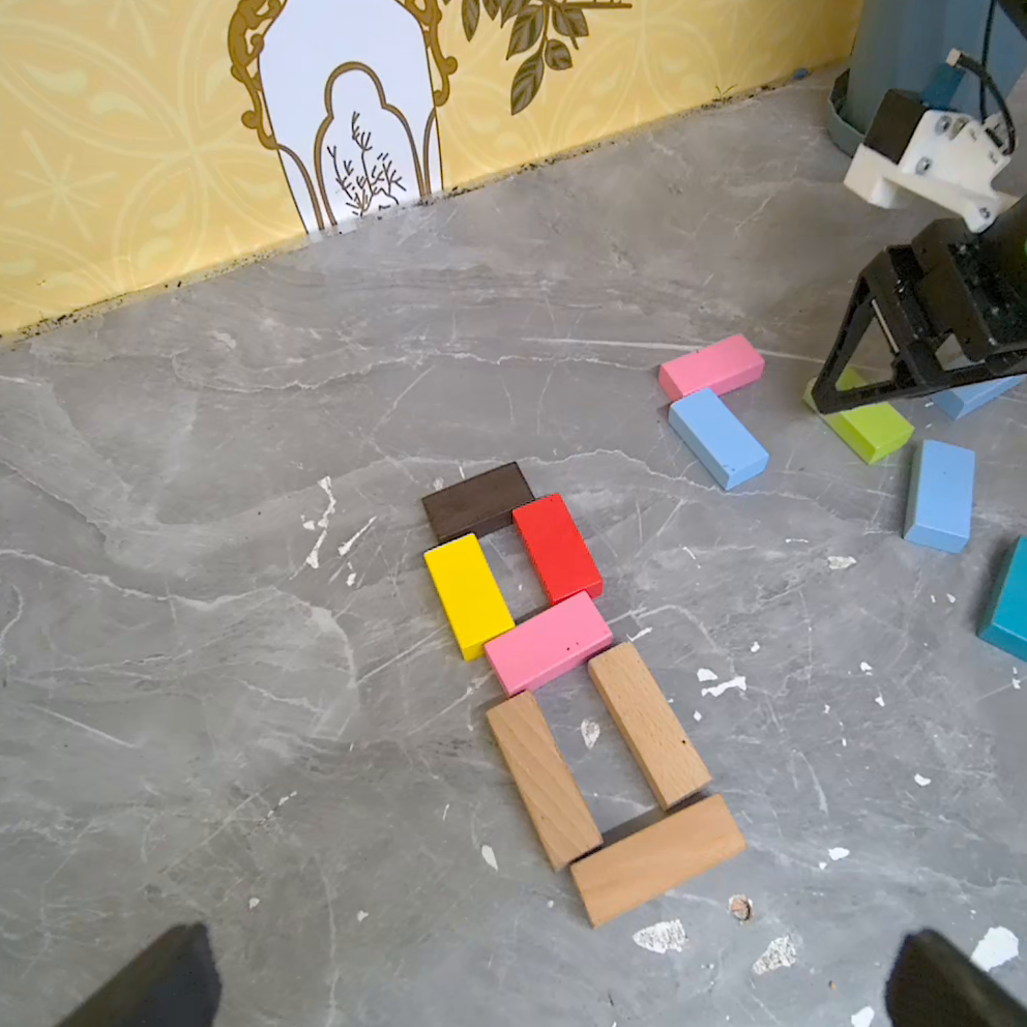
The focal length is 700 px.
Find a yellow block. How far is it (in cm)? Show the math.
Position in the image: (474, 604)
Endpoints: (448, 542), (489, 640)
Size in the image = sqrt((489 - 448)**2 + (640 - 542)**2) = 106 px
Actual size ~ 5.7 cm
Depth = focal length * actual size / size in the image = 700 * 5.7 / 106 = 37.6 cm
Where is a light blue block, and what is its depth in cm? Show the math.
Position in the image: (709, 427)
Endpoints: (685, 398), (751, 477)
Size in the image = sqrt((751 - 685)**2 + (477 - 398)**2) = 103 px
Actual size ~ 6.1 cm
Depth = focal length * actual size / size in the image = 700 * 6.1 / 103 = 41.5 cm
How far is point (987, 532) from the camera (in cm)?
38.6
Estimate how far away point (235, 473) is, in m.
0.429
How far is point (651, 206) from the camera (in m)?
0.542
